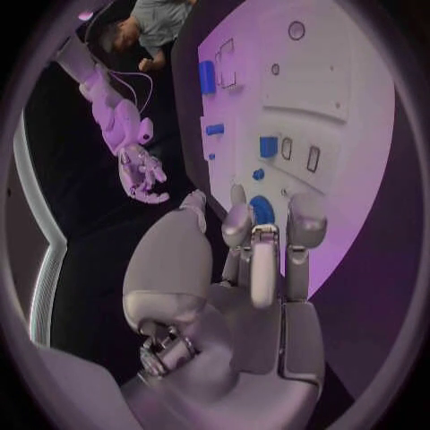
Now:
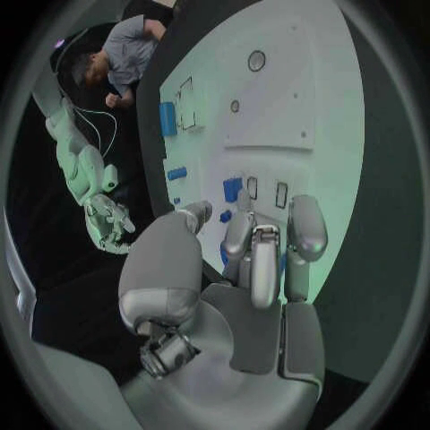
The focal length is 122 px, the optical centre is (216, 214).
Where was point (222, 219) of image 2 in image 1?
[255, 176]
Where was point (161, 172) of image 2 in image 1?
[198, 128]
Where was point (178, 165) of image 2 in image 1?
[216, 121]
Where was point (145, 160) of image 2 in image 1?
[181, 117]
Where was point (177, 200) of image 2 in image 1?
[212, 156]
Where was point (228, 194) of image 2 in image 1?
[264, 152]
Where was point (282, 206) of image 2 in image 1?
[313, 170]
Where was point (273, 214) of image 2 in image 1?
[303, 177]
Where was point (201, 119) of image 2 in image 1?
[241, 79]
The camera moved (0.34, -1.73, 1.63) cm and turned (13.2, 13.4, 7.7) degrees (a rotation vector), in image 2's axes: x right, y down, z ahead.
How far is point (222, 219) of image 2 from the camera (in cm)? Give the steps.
In image 1: (255, 176)
Lens distortion: too large to triangulate
Estimated depth ≈ 19.0 cm
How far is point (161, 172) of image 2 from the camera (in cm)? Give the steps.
In image 1: (198, 128)
Lens distortion: too large to triangulate
Estimated depth ≈ 36.2 cm
